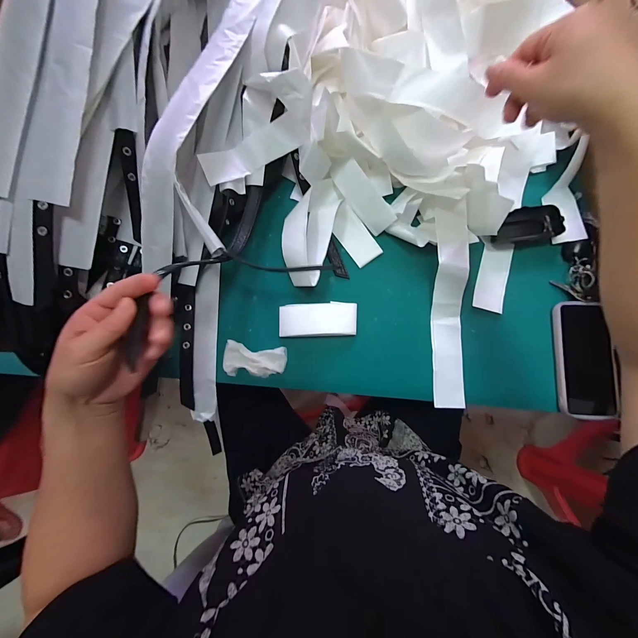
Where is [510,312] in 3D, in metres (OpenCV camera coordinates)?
(0.300, -0.011, 0.434)

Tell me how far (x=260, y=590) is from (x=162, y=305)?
8.98 inches

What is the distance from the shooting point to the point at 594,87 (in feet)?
0.653

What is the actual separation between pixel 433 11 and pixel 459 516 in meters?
0.603

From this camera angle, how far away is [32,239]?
32.6 cm

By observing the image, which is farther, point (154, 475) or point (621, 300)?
point (154, 475)

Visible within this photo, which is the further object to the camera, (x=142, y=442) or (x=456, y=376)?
(x=142, y=442)

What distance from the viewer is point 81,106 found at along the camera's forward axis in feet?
1.049

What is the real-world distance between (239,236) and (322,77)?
26.9cm

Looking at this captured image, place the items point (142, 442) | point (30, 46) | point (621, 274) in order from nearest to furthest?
point (621, 274) < point (30, 46) < point (142, 442)

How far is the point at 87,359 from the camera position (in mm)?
221

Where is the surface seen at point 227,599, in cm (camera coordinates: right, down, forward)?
(-6.5, 19.9, 19.7)

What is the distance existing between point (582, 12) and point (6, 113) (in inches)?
21.83

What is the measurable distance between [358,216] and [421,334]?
0.213m

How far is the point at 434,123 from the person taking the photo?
0.374 metres

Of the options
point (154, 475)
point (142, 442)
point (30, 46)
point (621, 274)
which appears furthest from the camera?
point (142, 442)

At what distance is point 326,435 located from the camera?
503mm

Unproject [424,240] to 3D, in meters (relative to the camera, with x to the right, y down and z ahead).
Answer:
(0.162, -0.121, 0.427)

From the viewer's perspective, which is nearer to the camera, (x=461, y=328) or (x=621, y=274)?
(x=621, y=274)

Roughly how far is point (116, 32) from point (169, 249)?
0.263 metres

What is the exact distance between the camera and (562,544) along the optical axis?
0.184 metres

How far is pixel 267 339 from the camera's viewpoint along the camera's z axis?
429mm

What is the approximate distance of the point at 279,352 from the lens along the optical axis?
42.1 cm
